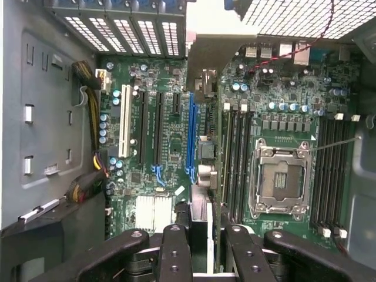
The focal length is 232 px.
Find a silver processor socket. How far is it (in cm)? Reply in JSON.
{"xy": [280, 182], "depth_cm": 29.1}
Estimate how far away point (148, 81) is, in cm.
28.5
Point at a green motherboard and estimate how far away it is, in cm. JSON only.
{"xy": [171, 135], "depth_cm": 28.8}
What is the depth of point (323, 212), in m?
0.292
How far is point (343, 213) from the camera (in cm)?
29.5
